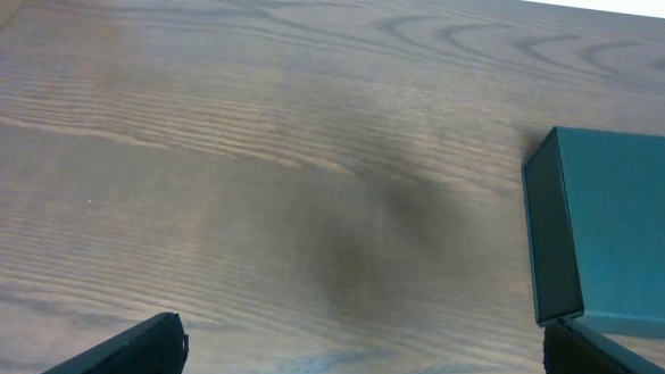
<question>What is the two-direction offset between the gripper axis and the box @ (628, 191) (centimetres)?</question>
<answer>23.3 cm to the right, 6.1 cm down.</answer>
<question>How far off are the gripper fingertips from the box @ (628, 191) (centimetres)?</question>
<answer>33.2 cm.</answer>
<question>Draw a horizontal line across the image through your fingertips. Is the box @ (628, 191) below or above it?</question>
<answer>Above.</answer>
